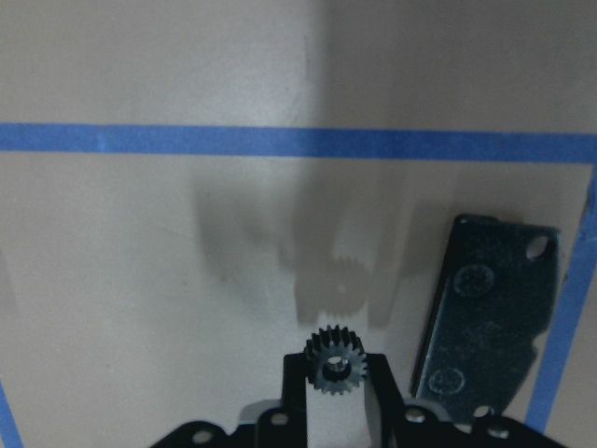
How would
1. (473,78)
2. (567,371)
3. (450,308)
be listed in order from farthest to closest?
1. (567,371)
2. (450,308)
3. (473,78)

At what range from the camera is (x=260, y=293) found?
0.556 feet

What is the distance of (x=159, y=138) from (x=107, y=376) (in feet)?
0.365

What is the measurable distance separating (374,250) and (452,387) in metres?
0.064

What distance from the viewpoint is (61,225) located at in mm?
162

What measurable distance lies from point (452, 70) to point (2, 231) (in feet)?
0.562

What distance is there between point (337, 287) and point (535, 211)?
0.076m

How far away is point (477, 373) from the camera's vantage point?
167 mm

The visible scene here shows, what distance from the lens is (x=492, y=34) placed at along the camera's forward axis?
130mm

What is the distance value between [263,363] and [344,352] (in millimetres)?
49

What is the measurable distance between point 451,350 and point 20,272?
171 millimetres

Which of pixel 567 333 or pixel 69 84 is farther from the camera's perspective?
pixel 567 333

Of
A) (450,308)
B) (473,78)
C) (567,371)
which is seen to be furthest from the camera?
(567,371)

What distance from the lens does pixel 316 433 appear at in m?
0.197

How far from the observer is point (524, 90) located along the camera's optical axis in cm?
13.6

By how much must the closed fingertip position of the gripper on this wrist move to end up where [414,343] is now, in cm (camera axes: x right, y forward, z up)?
(3.4, 1.5, 1.0)

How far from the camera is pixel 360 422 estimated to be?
19.3 cm

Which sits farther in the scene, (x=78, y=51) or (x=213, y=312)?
(x=213, y=312)

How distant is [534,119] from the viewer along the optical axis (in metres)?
0.139

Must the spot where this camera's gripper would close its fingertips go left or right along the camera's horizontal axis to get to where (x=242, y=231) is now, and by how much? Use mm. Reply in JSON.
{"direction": "left", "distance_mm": 34}

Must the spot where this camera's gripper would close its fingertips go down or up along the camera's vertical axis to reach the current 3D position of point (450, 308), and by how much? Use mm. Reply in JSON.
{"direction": "up", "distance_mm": 28}

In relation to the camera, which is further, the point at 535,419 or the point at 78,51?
the point at 535,419

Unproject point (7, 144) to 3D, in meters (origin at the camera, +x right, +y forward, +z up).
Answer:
(-0.103, 0.151, 0.029)

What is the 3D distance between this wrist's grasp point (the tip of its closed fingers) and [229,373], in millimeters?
51

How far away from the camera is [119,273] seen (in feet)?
0.555

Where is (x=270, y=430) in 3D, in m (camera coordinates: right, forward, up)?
(-0.008, 0.108, -0.051)

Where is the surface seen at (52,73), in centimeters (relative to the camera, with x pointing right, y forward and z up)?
(-8.1, 14.1, 5.0)
